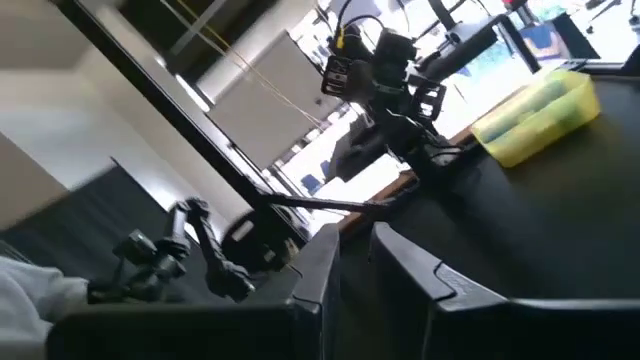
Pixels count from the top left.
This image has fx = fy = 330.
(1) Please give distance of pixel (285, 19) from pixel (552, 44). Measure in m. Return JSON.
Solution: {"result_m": 2.30}
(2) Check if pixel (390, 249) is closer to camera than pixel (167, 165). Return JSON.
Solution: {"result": true}
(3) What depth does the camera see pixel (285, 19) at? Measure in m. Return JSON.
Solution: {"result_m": 3.22}
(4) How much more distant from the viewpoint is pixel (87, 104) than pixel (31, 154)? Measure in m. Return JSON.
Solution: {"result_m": 0.71}
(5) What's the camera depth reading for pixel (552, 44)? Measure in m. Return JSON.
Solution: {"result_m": 2.19}
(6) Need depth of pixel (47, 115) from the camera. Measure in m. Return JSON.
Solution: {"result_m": 2.35}
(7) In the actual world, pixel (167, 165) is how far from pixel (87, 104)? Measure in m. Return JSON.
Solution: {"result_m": 0.83}
